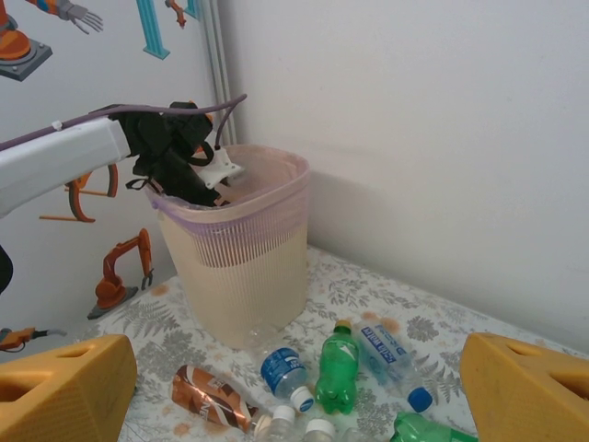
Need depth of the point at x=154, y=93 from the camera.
approx. 0.788m

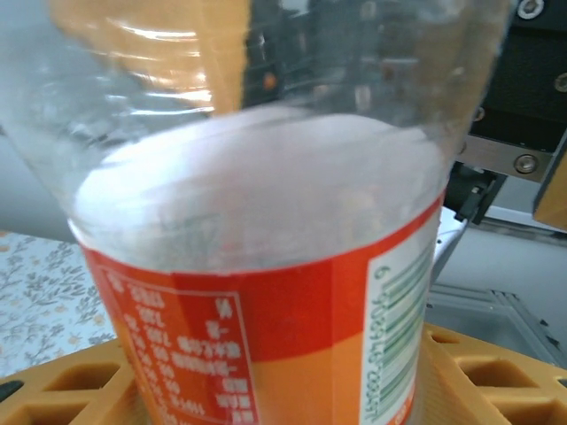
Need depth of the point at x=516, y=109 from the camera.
approx. 0.095m

